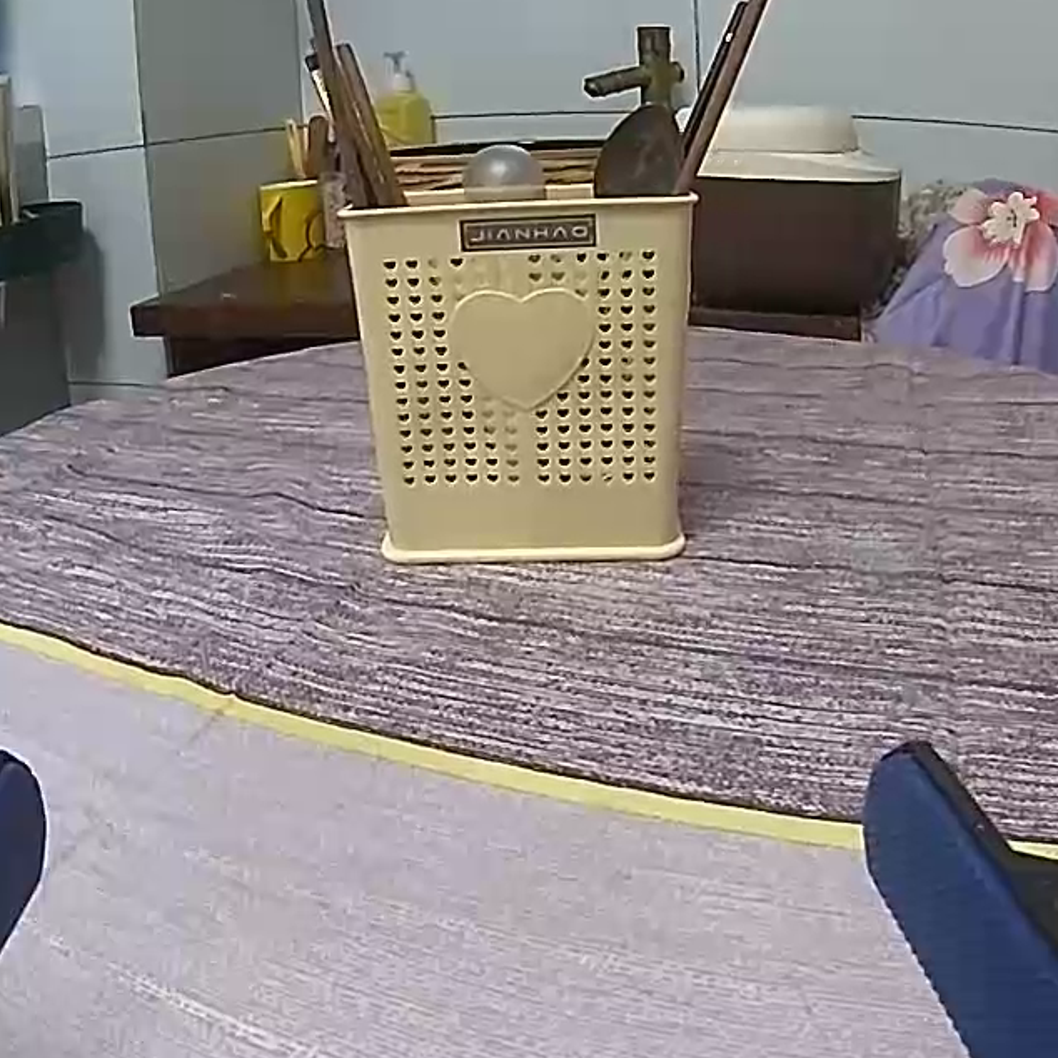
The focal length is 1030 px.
**check: width of the cream perforated utensil holder at <519, 331> < 2 inches? Return a boolean.**
false

